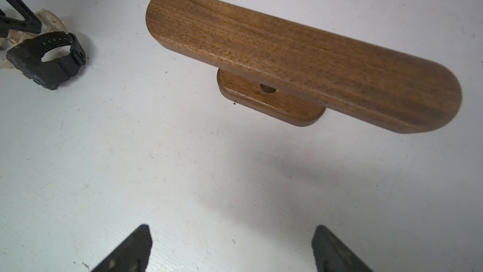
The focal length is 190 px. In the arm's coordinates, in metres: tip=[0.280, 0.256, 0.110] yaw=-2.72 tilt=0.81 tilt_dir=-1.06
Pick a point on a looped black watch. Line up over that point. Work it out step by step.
Looped black watch: at (51, 72)
Going straight down, the gripper lands at: (238, 219)
Gap right in the picture ≈ -0.236 m
Gap up in the picture ≈ 0.157 m
Picture right, in the arm's axes = (cos(yaw), sin(yaw)) = (cos(-2.72), sin(-2.72)) = (-0.912, -0.409)
Picture up, in the arm's axes = (-sin(yaw), cos(yaw)) = (0.409, -0.912)
Move = gap right × picture right + gap up × picture up = -0.236 × (-0.912, -0.409) + 0.157 × (0.409, -0.912) = (0.279, -0.047) m
Target = tip + move = (0.280, 0.256) + (0.279, -0.047) = (0.559, 0.209) m
Distance to move = √(0.279² + (-0.047)²) = 0.283 m
Lined up already (within 0.02 m)? 0.283 ≥ 0.02, so no
